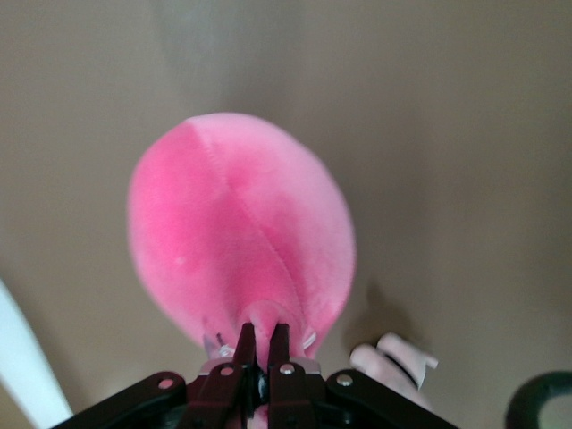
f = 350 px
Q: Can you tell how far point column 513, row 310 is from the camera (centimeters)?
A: Maybe 61.3 centimeters.
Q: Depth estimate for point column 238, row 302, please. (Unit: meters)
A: 0.189 meters from the camera.
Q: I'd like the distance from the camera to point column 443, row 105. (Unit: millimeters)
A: The depth is 465 millimeters.
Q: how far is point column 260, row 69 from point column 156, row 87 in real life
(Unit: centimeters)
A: I get 12.7 centimeters.
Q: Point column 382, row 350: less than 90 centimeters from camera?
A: yes
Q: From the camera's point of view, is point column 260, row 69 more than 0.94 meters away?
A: no
